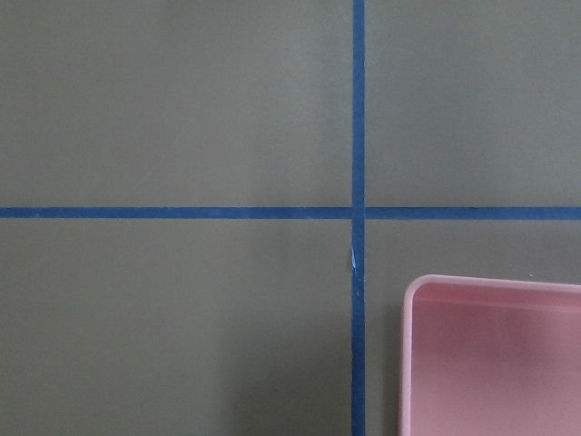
Out of the surface at (378, 293) and the surface at (326, 29), closest to the camera is the surface at (378, 293).
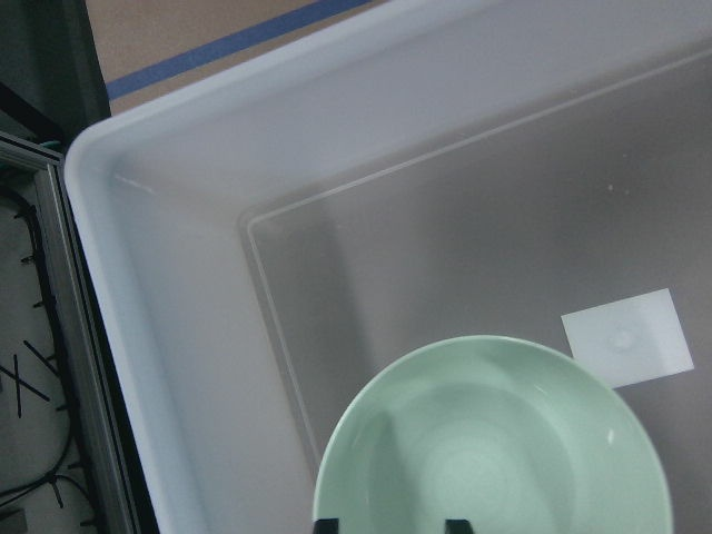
Out of the surface at (377, 139) and the surface at (454, 76), closest to the camera is the surface at (454, 76).
